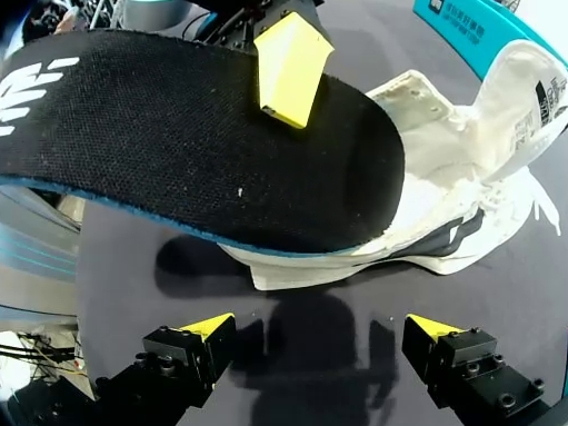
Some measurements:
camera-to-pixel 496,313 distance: 13.8 centimeters
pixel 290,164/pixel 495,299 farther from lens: pixel 495,299
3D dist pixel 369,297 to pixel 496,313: 13.8 centimeters
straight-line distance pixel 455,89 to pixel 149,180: 38.4 centimeters
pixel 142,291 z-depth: 19.1 centimeters
